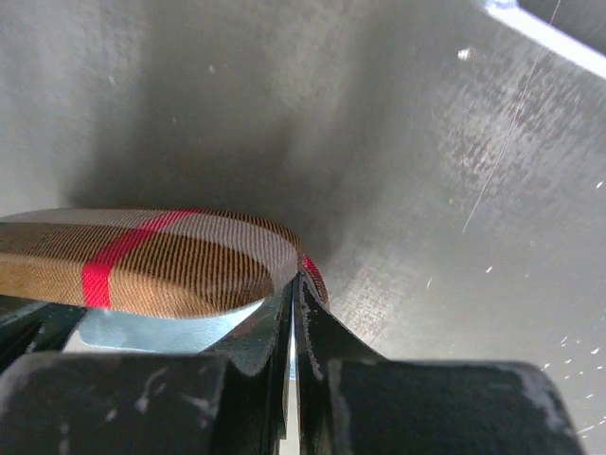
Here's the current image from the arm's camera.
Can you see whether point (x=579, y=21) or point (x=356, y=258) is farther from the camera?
point (x=356, y=258)

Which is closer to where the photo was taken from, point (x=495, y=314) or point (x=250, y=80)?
point (x=250, y=80)

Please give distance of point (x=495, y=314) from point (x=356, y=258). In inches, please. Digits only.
2.6

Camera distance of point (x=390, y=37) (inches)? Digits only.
4.5

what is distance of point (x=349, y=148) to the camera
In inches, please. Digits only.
5.4

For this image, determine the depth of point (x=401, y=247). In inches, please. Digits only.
6.1

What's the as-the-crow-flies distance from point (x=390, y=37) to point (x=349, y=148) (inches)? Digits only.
1.5

